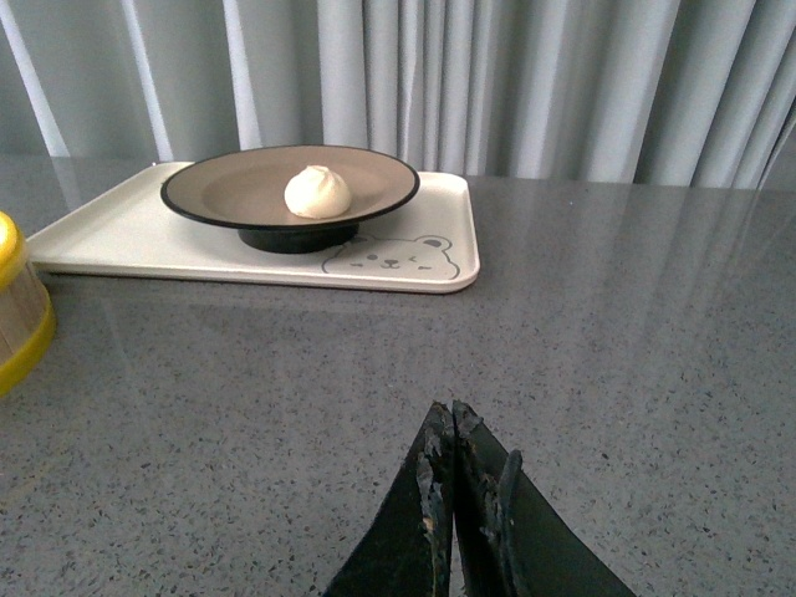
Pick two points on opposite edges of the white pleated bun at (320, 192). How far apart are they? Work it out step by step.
Actual size ≈ 5.8 cm
Opposite edges: (284, 192), (350, 192)
Size in the image = 350 - 284 = 66 px
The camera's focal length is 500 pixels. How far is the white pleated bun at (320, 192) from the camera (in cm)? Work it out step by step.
Depth = focal length · actual size / size in the image = 500 · 5.8 / 66 = 43.9 cm
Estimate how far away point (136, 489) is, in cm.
22.6
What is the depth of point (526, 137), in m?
0.632
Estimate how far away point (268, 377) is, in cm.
29.5
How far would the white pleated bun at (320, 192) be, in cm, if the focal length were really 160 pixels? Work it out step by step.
Depth = focal length · actual size / size in the image = 160 · 5.8 / 66 = 14.1 cm
